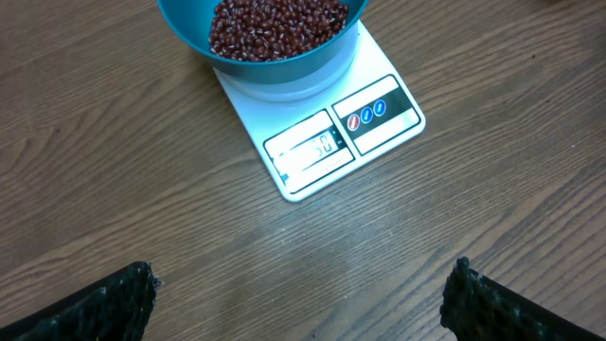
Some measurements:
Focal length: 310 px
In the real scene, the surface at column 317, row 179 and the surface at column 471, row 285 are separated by 0.20 meters, point to point.
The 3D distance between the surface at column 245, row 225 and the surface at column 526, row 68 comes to 0.32 meters.
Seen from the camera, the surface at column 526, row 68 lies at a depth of 0.31 meters.
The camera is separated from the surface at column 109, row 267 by 0.28 meters.
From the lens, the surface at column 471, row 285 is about 0.08 meters away.
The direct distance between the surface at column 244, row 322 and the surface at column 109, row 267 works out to 0.13 meters.
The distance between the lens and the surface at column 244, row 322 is 0.26 meters.
